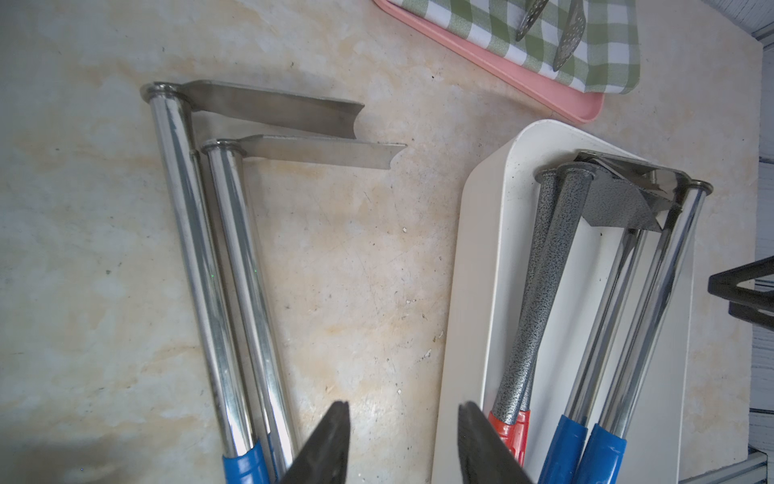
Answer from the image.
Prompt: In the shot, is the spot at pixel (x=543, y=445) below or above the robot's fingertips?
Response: below

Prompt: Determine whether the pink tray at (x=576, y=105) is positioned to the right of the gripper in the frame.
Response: yes

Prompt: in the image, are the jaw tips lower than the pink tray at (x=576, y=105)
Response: yes

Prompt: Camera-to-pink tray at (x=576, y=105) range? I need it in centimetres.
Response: 33

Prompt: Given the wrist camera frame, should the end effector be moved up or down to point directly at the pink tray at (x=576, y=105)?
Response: up

